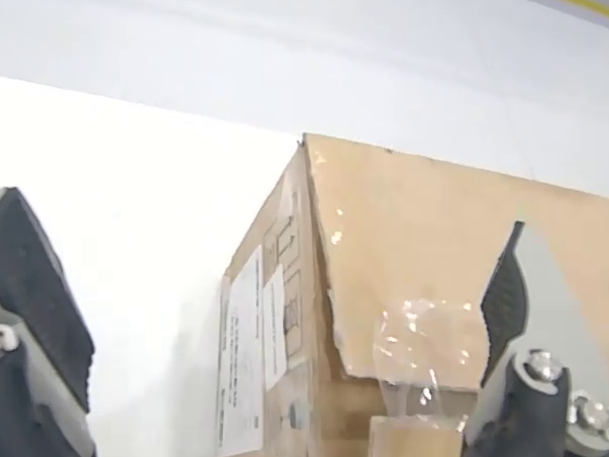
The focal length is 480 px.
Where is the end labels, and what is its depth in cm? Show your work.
Position in the image: (256, 339)
Edges: (241, 453), (243, 265)
Apparent size = √((243 - 241)² + (453 - 265)²) = 188 px
Actual size ≈ 10.0 cm
Depth = focal length · actual size / apparent size = 480 · 10.0 / 188 = 25.5 cm
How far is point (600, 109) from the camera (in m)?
1.919
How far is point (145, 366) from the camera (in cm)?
30.6
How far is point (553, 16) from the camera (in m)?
2.229
